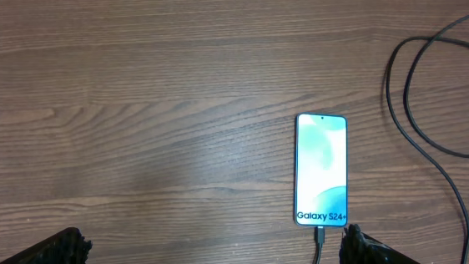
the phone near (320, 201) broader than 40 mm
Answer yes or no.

Yes.

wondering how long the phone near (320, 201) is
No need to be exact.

157 mm.

